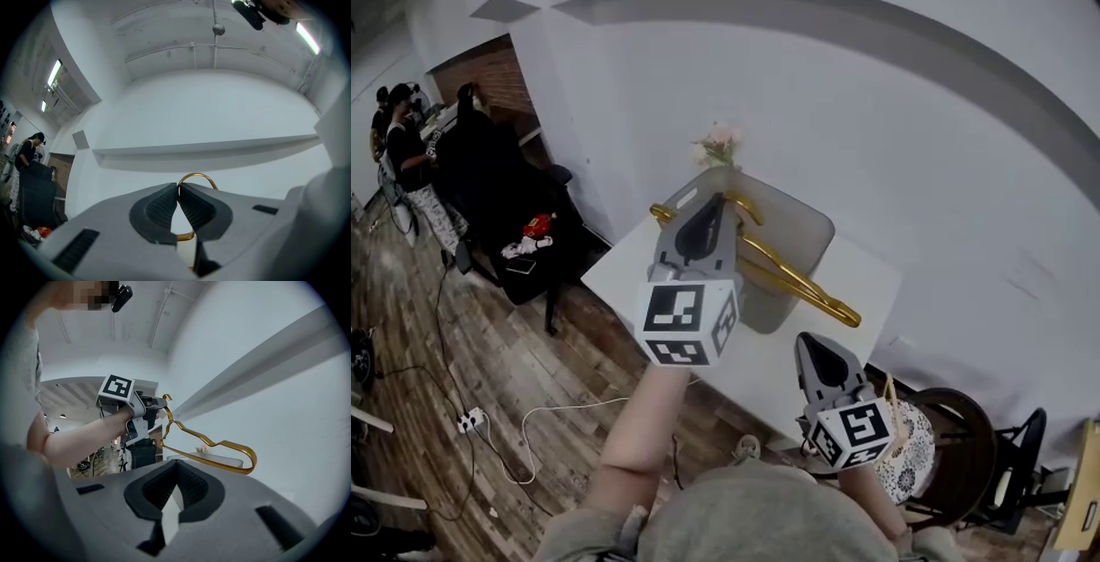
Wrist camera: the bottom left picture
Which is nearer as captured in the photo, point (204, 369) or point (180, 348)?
point (204, 369)

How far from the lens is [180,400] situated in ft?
3.238

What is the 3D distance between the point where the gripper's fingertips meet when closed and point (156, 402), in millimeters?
154

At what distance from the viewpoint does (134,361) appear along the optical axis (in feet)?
4.514

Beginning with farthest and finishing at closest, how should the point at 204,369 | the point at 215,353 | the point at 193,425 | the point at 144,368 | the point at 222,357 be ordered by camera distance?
the point at 144,368, the point at 193,425, the point at 204,369, the point at 215,353, the point at 222,357

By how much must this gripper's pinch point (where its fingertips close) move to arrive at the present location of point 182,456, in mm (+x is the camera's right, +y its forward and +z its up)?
(48, 443, -212)

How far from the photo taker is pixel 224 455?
55.9 centimetres

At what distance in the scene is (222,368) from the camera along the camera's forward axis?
42.5 cm

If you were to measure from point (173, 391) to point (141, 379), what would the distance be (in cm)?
71.6

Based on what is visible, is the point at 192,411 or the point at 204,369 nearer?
the point at 204,369

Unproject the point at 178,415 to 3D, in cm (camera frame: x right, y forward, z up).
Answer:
(3.5, 138.6, 6.7)

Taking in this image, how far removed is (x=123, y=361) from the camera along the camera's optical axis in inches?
50.77

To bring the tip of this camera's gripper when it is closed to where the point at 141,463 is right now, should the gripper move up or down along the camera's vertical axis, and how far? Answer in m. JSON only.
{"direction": "down", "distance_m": 0.803}

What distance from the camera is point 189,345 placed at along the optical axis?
79.1 centimetres

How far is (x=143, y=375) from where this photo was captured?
4.601ft

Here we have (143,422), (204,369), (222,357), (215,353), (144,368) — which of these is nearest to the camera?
(143,422)

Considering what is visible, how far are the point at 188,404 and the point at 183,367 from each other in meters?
0.482

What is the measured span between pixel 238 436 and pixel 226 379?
0.404 m

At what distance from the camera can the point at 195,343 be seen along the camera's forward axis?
2.230ft

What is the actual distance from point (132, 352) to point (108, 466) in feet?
12.340

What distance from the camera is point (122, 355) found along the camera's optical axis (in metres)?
1.298

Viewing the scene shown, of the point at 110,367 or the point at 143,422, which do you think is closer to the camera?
the point at 143,422

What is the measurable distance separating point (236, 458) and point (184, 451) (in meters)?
0.753

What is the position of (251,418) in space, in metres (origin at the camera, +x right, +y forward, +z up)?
(0.454, 0.400, 0.004)

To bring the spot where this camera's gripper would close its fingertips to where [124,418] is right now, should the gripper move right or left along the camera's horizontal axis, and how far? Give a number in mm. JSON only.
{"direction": "left", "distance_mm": 106}

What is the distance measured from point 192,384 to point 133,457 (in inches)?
62.45

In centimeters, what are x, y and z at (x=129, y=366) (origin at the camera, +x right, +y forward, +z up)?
(-91.0, 132.4, 102.8)
